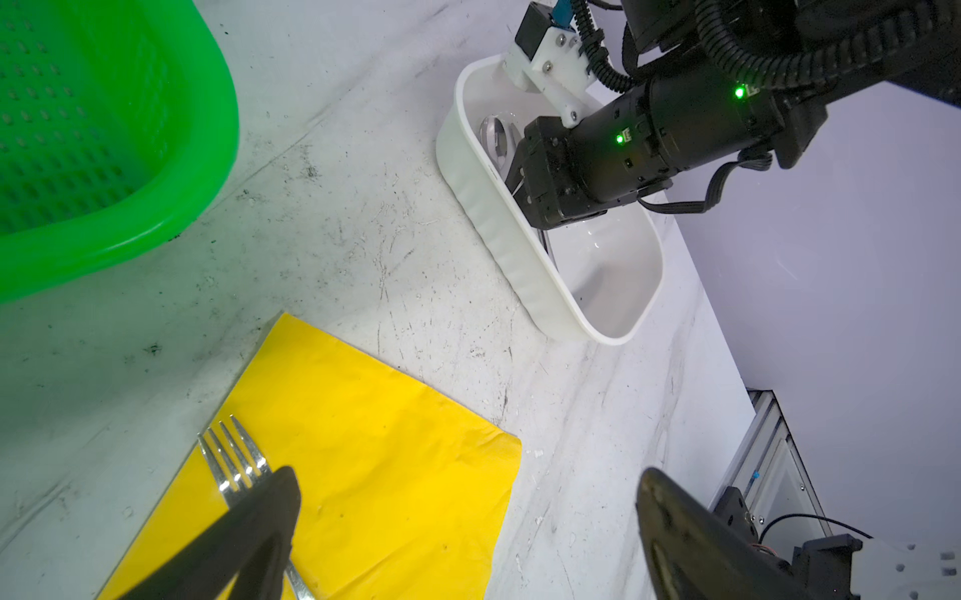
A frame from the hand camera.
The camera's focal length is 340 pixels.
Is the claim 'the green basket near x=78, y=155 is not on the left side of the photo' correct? no
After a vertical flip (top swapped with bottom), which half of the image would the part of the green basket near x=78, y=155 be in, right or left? left
